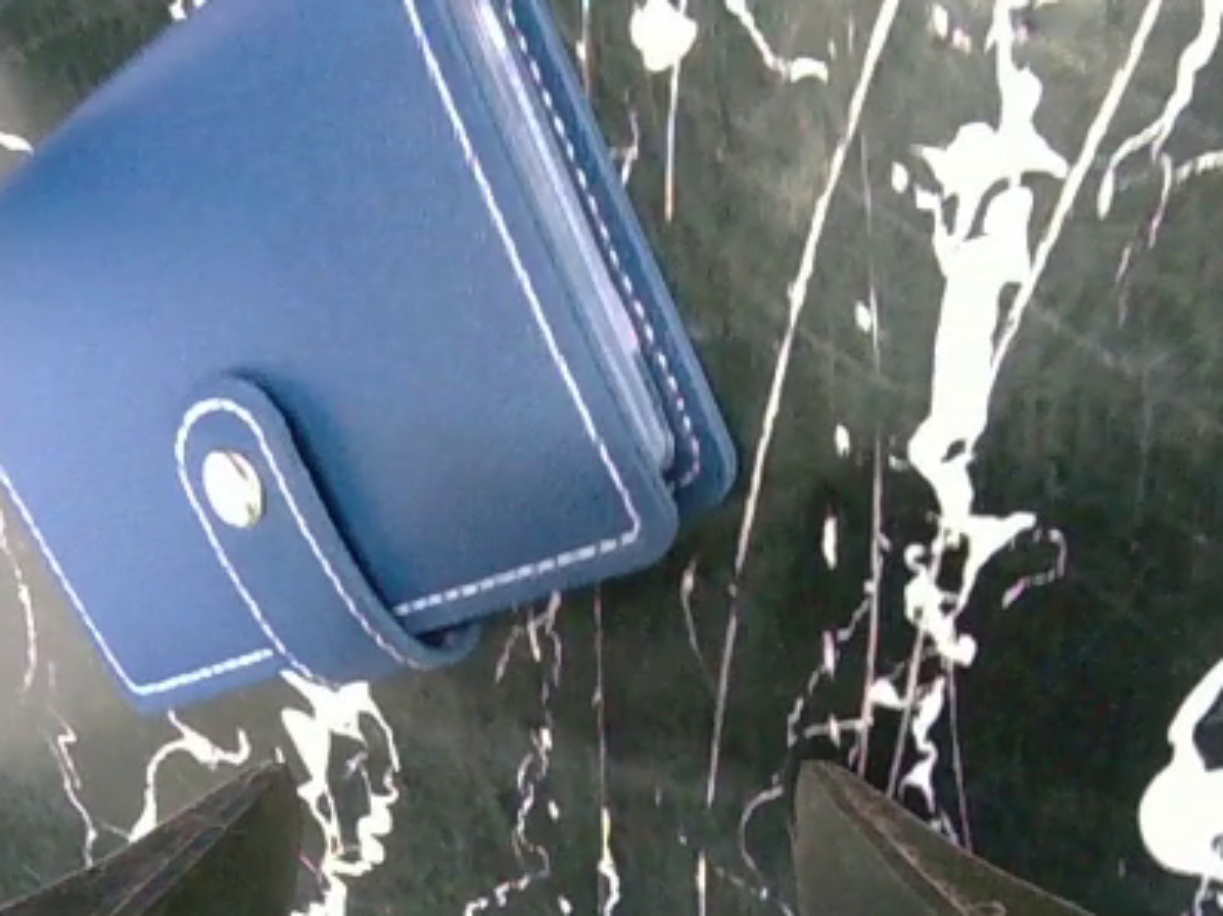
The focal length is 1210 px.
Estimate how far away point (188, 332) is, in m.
0.145
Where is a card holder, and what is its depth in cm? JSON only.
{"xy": [320, 363], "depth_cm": 13.7}
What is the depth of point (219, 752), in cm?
20.9
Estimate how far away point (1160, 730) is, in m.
0.127
